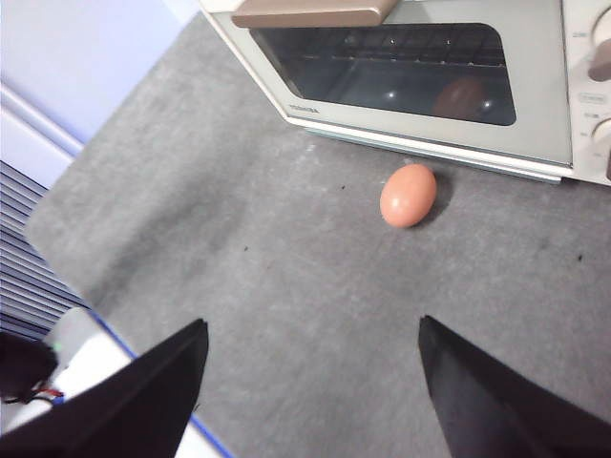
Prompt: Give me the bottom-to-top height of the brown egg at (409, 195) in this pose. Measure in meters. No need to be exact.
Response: 0.03

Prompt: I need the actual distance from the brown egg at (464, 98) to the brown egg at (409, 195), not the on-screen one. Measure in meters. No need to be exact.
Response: 0.09

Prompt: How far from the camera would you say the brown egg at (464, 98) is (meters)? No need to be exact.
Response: 0.30

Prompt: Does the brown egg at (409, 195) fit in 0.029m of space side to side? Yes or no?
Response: no

